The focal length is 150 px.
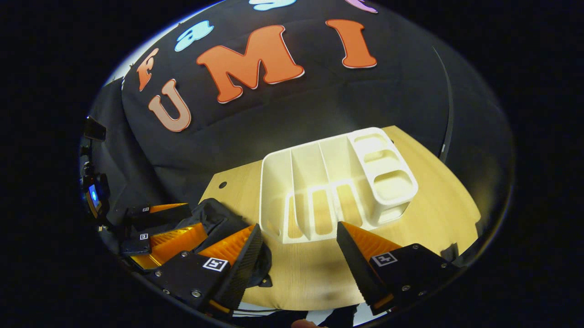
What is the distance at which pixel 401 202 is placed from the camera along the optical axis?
208mm

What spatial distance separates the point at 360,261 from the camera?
7.2 centimetres

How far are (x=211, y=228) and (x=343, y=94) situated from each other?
0.728 metres

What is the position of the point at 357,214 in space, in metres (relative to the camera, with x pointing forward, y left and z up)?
(0.347, -0.167, -0.138)

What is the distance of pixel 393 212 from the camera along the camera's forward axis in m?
0.259

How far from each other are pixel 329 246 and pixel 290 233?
0.114 meters

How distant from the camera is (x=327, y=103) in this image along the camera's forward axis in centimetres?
51.2

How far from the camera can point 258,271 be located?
0.276 metres

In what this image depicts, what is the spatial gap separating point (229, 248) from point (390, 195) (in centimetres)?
26.3

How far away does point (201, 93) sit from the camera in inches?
17.31

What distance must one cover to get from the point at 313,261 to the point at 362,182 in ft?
0.802

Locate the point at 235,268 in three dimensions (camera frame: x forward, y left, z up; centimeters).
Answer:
(6.9, 3.8, -7.3)

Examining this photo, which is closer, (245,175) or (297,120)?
(297,120)

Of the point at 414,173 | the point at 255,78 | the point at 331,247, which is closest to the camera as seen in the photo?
the point at 331,247

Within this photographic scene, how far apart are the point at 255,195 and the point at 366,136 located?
1.495 feet

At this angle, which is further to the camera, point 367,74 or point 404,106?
point 404,106

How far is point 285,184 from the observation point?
0.490 meters

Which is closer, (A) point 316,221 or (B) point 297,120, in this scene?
(A) point 316,221

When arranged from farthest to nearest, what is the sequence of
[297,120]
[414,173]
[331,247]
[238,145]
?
[238,145] → [297,120] → [414,173] → [331,247]

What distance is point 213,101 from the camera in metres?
0.482

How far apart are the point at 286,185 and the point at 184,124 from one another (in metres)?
0.611

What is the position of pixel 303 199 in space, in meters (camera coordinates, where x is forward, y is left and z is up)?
(0.452, -0.031, -0.110)

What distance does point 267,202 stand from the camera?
354mm
